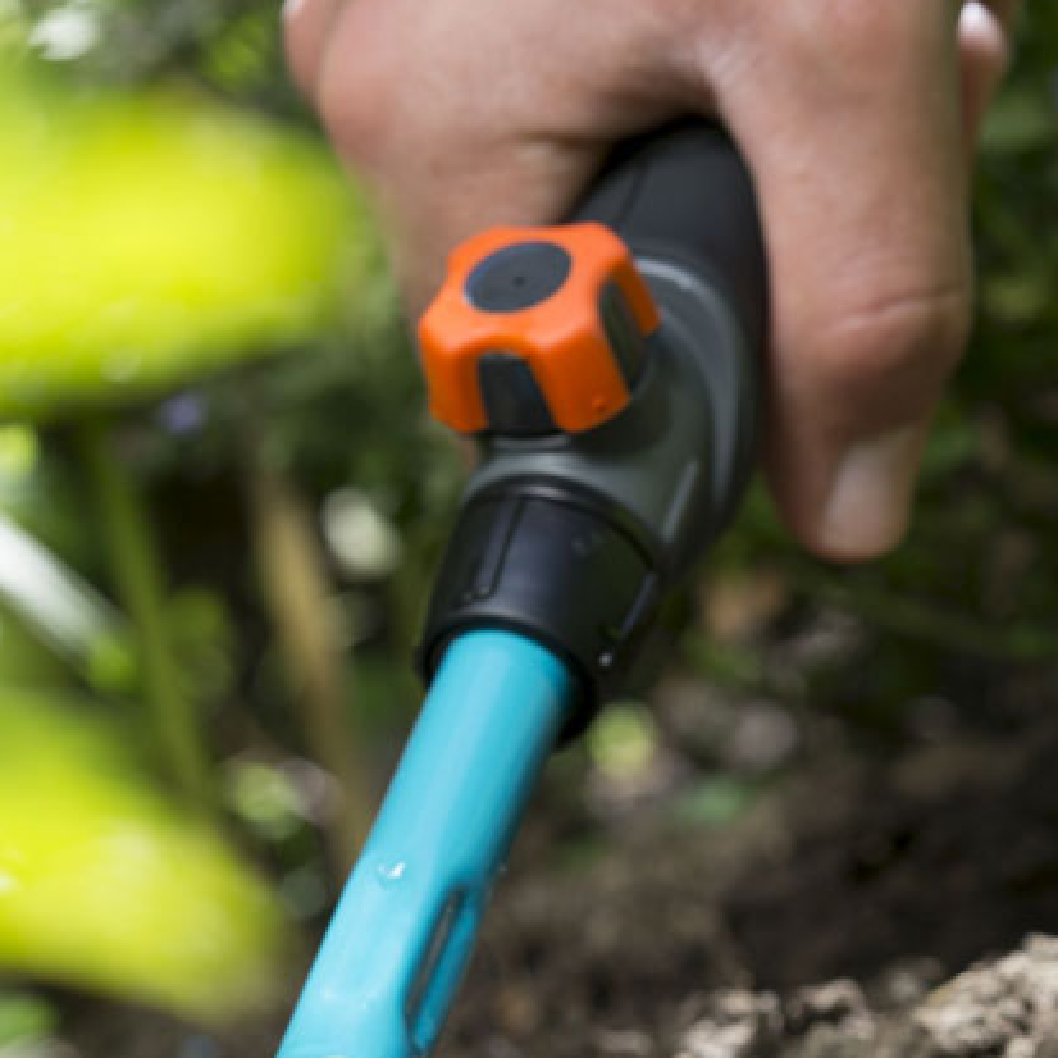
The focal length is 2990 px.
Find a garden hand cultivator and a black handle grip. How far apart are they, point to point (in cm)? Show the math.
Garden hand cultivator: at (516, 677), depth ≈ 38.2 cm
Black handle grip: at (649, 454), depth ≈ 39.9 cm
Gap across the image ≈ 3.6 cm
Depth gap = 39.9 − 38.2 = 1.7 cm
Straight-line distance = √(gap across the image² + depth gap²) = √(3.6² + 1.7²) = 4.0 cm
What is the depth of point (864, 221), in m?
0.405
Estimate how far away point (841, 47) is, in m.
0.396
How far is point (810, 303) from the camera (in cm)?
41.1
